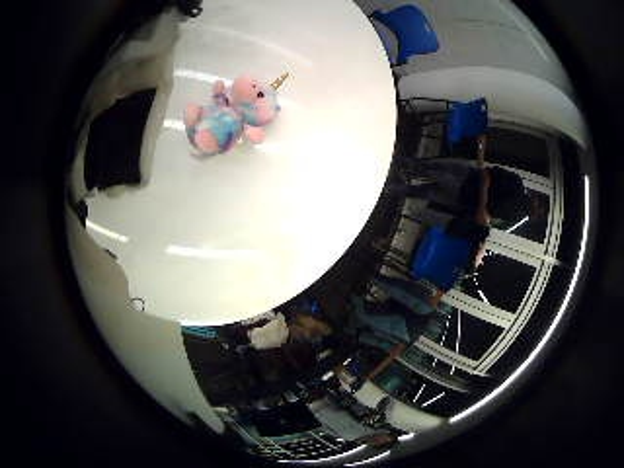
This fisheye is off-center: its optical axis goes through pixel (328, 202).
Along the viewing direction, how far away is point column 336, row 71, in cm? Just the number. 28
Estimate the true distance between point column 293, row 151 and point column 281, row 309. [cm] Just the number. 131
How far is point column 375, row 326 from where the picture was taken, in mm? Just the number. 874
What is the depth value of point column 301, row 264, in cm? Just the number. 34
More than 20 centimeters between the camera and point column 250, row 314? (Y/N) Y
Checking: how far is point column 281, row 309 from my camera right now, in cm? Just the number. 101
